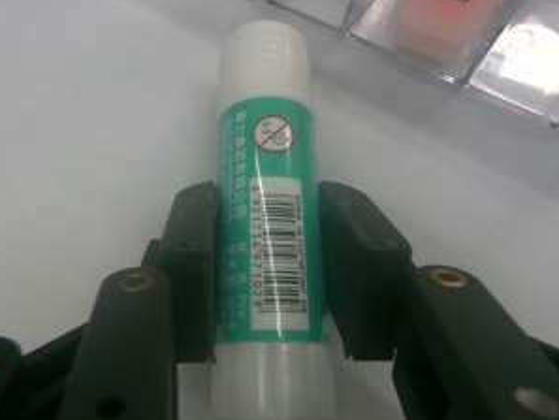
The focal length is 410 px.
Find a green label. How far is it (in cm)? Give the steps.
Pixel: (270, 300)
Edges: (266, 98), (272, 339)
Size in pixels = sqrt((272 - 266)^2 + (339 - 98)^2) = 241 px
Actual size: about 5.0 cm
Depth = focal length * actual size / size in pixels = 410 * 5.0 / 241 = 8.5 cm
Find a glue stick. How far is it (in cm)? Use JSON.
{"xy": [270, 371], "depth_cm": 7.5}
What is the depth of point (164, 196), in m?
0.116
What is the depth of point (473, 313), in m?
0.061
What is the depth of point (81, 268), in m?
0.108
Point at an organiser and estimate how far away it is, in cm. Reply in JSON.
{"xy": [533, 53], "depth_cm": 13.3}
